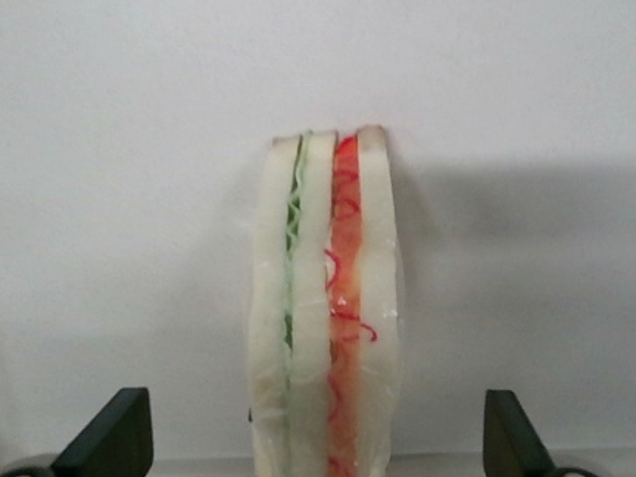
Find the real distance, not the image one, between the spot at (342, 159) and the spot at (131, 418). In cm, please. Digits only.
11.5
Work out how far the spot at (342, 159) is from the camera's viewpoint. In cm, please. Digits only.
21.4
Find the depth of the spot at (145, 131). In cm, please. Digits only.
24.1
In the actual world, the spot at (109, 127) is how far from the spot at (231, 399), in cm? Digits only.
13.2
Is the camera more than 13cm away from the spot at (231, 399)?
Yes
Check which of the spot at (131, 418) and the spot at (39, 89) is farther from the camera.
spot at (39, 89)
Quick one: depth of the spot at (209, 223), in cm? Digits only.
24.9
